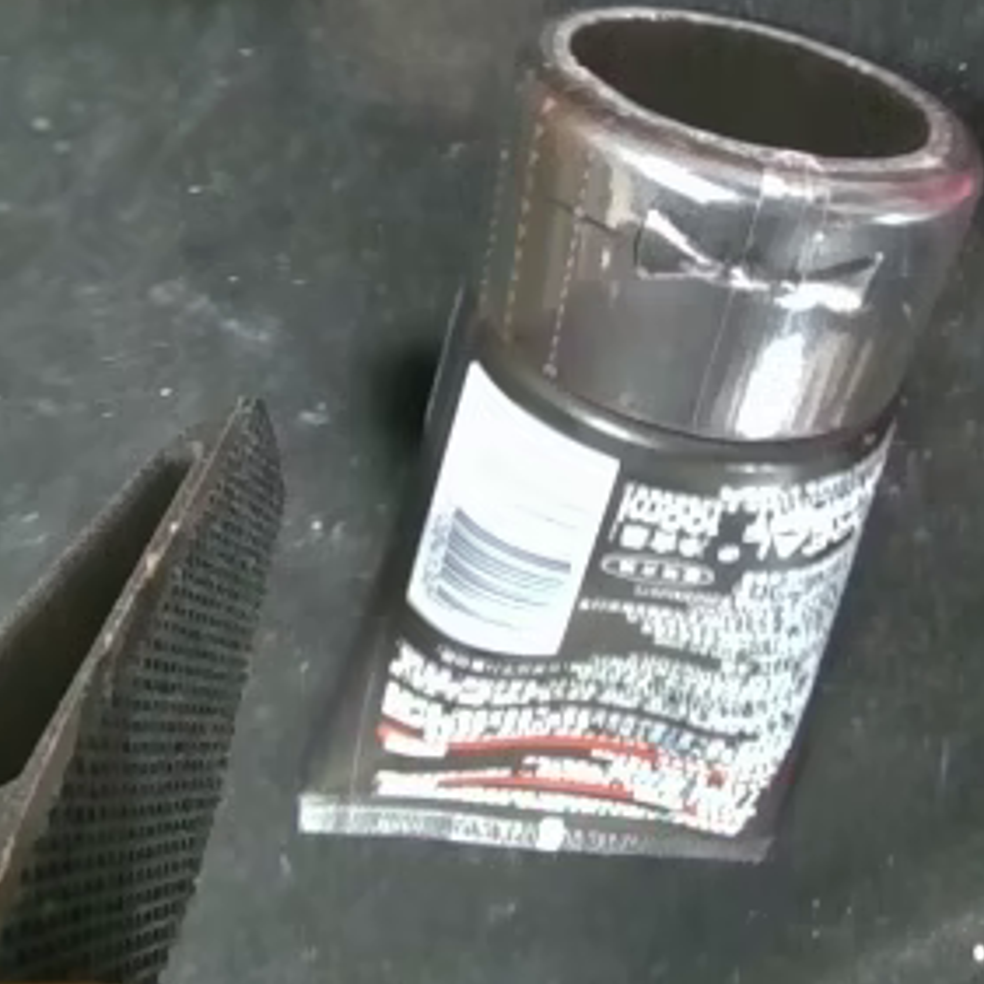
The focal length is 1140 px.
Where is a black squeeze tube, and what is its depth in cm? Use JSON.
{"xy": [740, 176], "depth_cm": 9.3}
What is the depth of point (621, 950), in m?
0.20
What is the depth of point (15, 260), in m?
0.14
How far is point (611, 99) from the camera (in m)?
0.10
